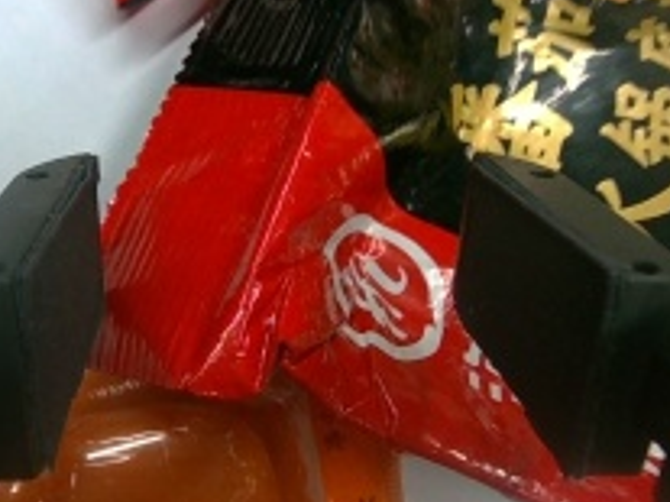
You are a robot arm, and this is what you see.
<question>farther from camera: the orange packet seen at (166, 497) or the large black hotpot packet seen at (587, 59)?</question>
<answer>large black hotpot packet</answer>
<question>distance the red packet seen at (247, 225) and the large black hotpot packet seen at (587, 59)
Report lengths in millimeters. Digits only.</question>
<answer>90</answer>
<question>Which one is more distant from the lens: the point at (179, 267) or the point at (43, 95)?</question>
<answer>point at (43, 95)</answer>
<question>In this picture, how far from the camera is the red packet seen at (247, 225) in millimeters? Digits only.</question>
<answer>101</answer>
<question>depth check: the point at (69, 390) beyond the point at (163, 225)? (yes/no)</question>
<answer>no</answer>
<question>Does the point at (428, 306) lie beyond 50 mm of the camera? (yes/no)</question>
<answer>yes</answer>
